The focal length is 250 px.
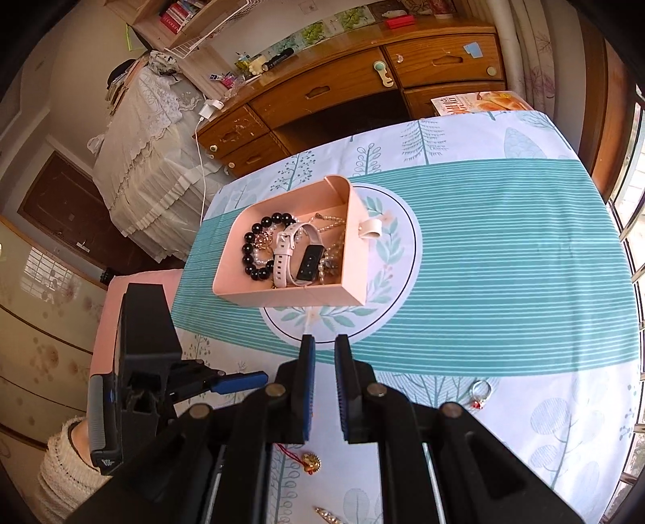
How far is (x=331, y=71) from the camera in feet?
1.774

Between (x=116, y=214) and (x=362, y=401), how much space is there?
2.309 metres

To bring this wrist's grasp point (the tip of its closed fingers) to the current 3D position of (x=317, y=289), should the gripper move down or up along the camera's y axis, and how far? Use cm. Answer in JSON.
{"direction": "up", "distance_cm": 2.7}

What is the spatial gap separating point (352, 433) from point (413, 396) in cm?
12.7

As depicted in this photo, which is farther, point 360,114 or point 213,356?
point 360,114

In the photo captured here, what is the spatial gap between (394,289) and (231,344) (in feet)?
0.683

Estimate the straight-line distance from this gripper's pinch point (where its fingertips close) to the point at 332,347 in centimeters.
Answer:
9.8

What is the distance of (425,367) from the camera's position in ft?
0.573

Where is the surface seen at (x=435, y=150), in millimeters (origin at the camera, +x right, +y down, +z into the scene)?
(140, -160, 256)

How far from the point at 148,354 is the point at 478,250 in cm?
25.4

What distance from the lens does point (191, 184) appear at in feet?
3.301

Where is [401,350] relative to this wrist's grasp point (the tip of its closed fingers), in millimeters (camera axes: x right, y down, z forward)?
(63, 24, 61)

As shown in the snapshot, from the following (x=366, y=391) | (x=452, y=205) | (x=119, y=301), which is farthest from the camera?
(x=119, y=301)

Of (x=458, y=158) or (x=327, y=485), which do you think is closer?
(x=327, y=485)

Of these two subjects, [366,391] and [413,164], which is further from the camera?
[413,164]

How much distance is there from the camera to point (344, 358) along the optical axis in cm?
9.9

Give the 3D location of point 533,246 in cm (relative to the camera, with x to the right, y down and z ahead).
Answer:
(18.8, -2.8, 16.0)

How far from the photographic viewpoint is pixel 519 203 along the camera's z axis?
0.180 metres

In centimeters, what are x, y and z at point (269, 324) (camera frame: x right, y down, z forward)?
(-6.1, 5.3, 27.2)

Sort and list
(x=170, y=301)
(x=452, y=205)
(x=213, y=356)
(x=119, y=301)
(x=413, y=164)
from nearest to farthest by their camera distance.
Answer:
(x=452, y=205), (x=413, y=164), (x=213, y=356), (x=170, y=301), (x=119, y=301)

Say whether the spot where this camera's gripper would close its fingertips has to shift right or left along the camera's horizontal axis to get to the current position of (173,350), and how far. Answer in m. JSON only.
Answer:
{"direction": "left", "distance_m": 0.084}

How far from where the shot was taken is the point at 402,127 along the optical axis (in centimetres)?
30.5

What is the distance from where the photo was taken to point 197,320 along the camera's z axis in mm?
348

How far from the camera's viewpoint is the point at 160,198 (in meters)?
1.140

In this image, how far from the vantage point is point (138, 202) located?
3.970 ft

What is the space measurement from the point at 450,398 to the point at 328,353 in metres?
0.117

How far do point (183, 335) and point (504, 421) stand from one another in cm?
43.4
